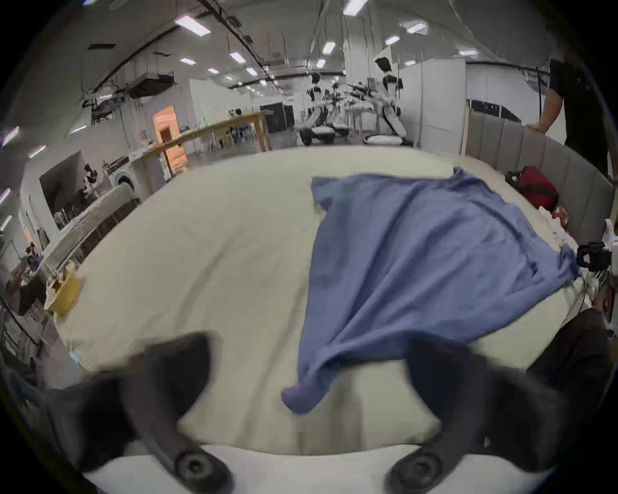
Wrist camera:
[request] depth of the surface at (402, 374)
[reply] 133mm
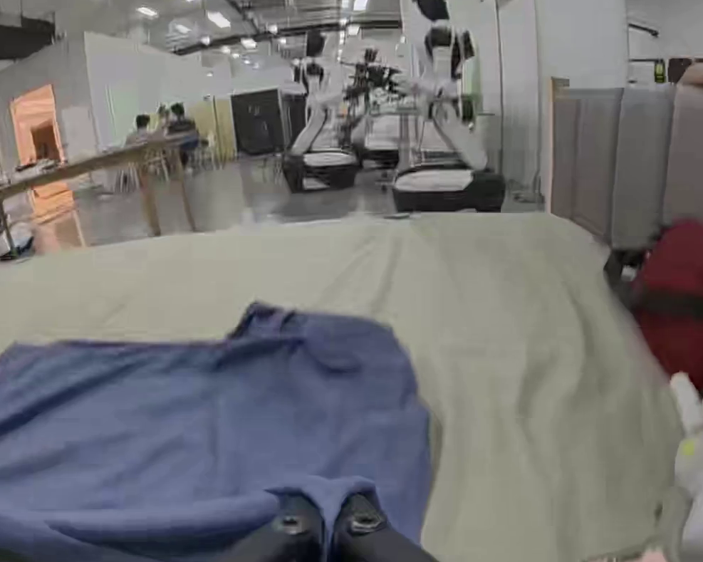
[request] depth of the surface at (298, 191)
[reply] 3837mm
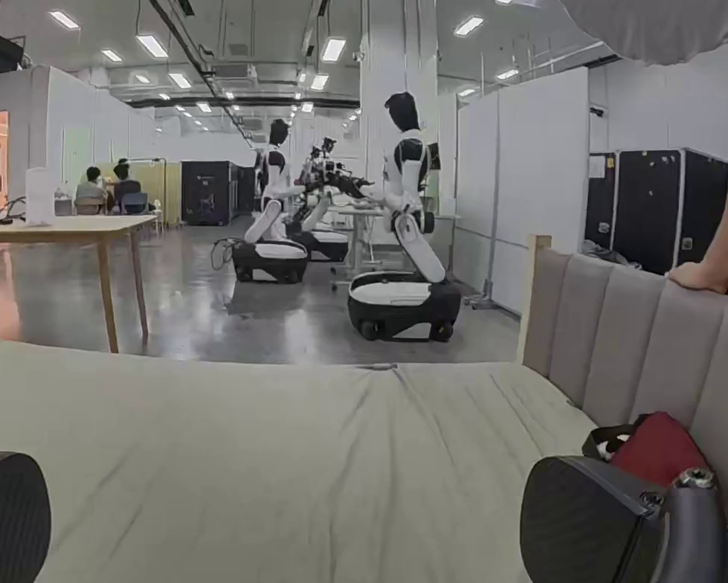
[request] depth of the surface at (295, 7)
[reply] 7159mm
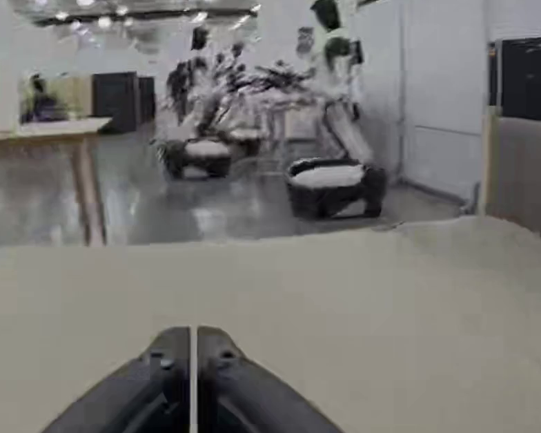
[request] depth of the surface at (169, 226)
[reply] 2719mm
